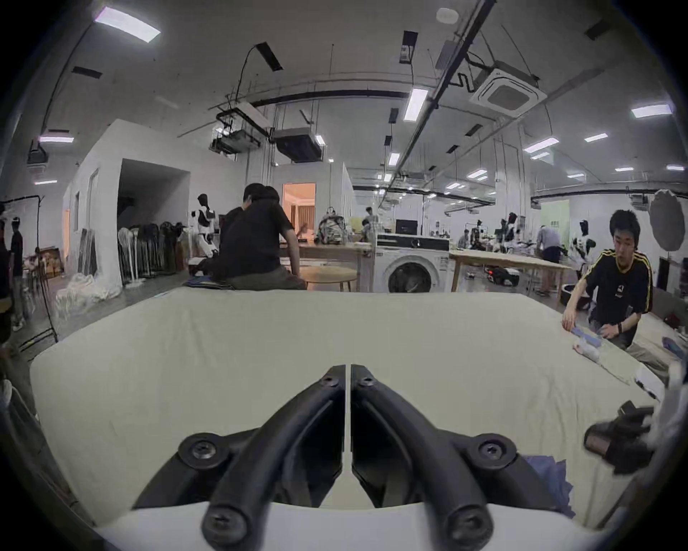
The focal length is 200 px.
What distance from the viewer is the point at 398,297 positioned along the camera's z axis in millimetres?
979

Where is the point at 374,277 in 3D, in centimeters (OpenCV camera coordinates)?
(23.1, 1.3, 155.6)

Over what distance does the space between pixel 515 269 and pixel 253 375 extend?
195.88 inches

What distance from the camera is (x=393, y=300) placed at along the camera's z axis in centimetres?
91.5

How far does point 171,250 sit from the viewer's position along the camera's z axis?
3405 mm

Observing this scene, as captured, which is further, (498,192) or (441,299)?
(498,192)

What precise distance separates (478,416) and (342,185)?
671.9cm

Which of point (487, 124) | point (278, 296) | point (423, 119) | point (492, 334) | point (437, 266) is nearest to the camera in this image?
point (492, 334)

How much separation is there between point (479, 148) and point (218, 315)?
8.682 metres

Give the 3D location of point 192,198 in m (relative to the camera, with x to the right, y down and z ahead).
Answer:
(-3.654, -1.864, 3.824)

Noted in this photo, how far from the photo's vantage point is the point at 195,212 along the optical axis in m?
2.903

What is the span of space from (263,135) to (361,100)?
3.266m

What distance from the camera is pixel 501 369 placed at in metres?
0.379

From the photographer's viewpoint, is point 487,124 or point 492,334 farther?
point 487,124

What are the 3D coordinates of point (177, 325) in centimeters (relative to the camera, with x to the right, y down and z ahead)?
(-53.2, 15.8, 49.8)

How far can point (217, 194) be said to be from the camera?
4.656m

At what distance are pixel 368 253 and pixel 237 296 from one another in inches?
42.33

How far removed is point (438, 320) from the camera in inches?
27.24

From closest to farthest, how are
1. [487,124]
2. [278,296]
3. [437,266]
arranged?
[278,296] → [437,266] → [487,124]

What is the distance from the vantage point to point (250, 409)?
28.5 centimetres

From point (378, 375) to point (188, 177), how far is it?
5574 millimetres

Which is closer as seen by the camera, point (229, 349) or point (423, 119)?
point (229, 349)

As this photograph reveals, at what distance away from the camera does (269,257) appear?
1.029 m
